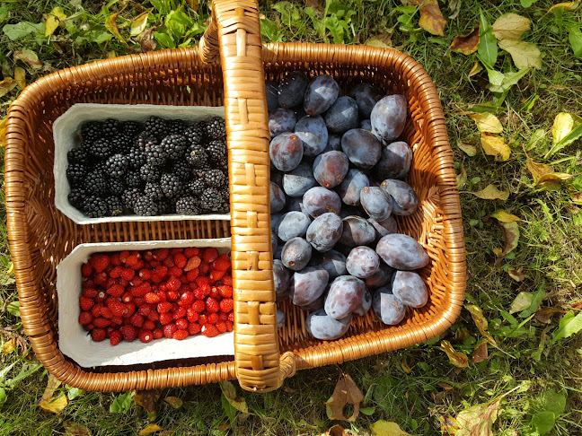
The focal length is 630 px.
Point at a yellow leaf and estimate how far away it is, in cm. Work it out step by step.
Location: (480, 322)
Edge pixels: (470, 304), (493, 345)
Apparent span = √((493 - 470)² + (345 - 304)²) = 47 px
True span ≈ 4.9 cm
Distance = focal length × true span / apparent span = 630 × 4.9 / 47 = 65.7 cm
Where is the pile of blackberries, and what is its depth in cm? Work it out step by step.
Location: (149, 169)
Edge pixels: (66, 172), (226, 165)
Apparent span = √((226 - 66)² + (172 - 165)²) = 160 px
True span ≈ 14.9 cm
Distance = focal length × true span / apparent span = 630 × 14.9 / 160 = 58.7 cm
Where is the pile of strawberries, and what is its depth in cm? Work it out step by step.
Location: (156, 294)
Edge pixels: (79, 300), (232, 291)
Apparent span = √((232 - 79)² + (300 - 291)²) = 153 px
True span ≈ 14.9 cm
Distance = focal length × true span / apparent span = 630 × 14.9 / 153 = 61.4 cm
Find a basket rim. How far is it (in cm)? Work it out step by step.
Location: (224, 370)
Edge pixels: (12, 240), (457, 194)
Apparent span = √((457 - 12)² + (240 - 194)²) = 447 px
True span ≈ 39.4 cm
Distance = focal length × true span / apparent span = 630 × 39.4 / 447 = 55.5 cm
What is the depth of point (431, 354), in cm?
66.6
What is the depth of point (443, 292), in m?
0.571
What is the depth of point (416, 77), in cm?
56.8
